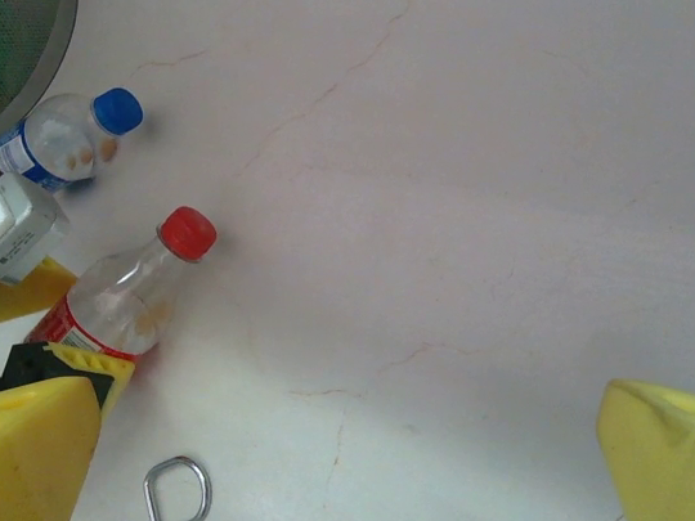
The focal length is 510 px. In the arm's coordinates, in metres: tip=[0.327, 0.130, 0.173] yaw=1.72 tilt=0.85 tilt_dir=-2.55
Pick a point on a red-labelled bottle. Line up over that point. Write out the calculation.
Red-labelled bottle: pixel (116, 310)
Spot straight below the gripper: (498, 383)
Offset right in the image: about -0.199 m
Offset up in the image: about 0.037 m
Image right, in the arm's axes = (cos(yaw), sin(yaw)) = (cos(1.72), sin(1.72)) = (-0.149, 0.989)
Image up, in the arm's axes = (-sin(yaw), cos(yaw)) = (-0.989, -0.149)
Move = offset right * image right + offset up * image up = -0.199 * (-0.149, 0.989) + 0.037 * (-0.989, -0.149) = (-0.007, -0.202) m
New position = tip + move = (0.327, 0.130) + (-0.007, -0.202) = (0.320, -0.072) m
Distance to move = sqrt((-0.007)^2 + (-0.202)^2) = 0.202 m
Lined up already (within 0.02 m)? 0.202 >= 0.02, so no
